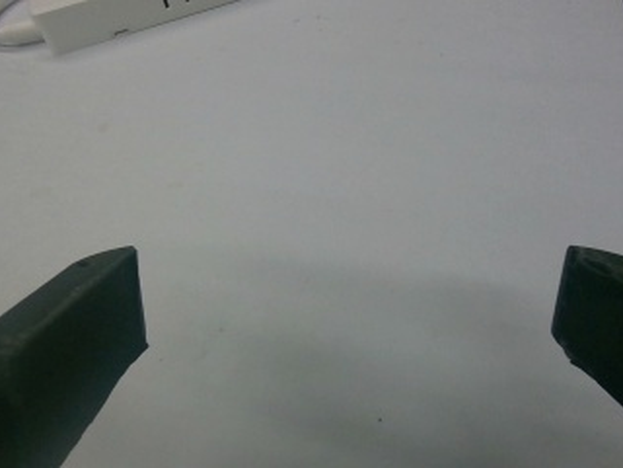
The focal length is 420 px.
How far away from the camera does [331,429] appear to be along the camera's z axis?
117 mm

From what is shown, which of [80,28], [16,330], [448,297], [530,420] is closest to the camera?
[16,330]

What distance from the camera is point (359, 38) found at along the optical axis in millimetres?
230

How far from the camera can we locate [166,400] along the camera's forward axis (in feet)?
0.41

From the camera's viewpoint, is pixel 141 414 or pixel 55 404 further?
pixel 141 414

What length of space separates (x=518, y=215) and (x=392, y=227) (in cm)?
4.6

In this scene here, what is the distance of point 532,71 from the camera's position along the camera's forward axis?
0.20m

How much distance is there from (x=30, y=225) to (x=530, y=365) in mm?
187

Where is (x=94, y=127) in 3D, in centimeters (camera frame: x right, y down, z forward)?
(-10.4, -5.1, 20.1)

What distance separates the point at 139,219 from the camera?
0.543 ft

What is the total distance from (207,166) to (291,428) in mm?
110

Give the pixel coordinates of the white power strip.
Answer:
(129, 18)

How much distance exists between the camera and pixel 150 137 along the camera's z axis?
0.19 metres

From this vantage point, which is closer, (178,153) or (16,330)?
(16,330)

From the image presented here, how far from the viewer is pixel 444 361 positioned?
0.412 ft

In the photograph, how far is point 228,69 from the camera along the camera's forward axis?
0.22 metres

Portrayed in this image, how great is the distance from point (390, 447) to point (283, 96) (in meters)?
0.16

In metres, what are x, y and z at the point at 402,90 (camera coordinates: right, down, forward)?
(0.043, -0.068, 0.201)
